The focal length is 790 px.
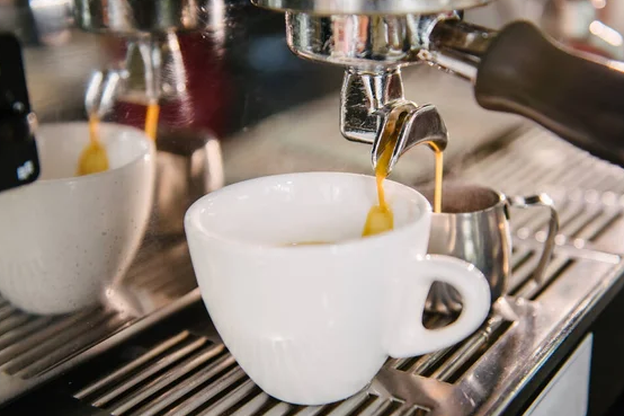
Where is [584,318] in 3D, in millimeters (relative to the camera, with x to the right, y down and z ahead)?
(181, 73, 520)

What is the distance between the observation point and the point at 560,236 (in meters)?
0.65

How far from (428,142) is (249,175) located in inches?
6.0

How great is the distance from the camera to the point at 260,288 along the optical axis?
376 mm

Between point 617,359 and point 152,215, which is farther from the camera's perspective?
point 617,359

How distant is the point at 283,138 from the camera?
60cm

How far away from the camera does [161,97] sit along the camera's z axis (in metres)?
0.48

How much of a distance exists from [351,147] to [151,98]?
0.21 m

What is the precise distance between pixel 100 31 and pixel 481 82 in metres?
0.21

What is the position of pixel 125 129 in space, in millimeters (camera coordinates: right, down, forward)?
(-109, -46, 464)

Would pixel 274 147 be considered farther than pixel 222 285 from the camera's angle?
Yes

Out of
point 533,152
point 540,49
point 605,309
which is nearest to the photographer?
point 540,49

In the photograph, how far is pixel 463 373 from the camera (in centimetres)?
46

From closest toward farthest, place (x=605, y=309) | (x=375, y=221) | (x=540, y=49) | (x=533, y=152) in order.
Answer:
(x=540, y=49) < (x=375, y=221) < (x=605, y=309) < (x=533, y=152)

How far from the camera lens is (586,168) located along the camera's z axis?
0.82 metres

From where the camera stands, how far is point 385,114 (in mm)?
444

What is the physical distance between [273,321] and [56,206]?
0.14 metres

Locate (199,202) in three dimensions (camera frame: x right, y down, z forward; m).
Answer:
(-0.06, 0.00, 0.42)

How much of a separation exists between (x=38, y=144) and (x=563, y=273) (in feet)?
1.25

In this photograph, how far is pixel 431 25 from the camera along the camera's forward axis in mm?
408

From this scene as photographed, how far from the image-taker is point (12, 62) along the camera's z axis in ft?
1.24

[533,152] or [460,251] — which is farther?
[533,152]

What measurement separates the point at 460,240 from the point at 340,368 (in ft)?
0.47
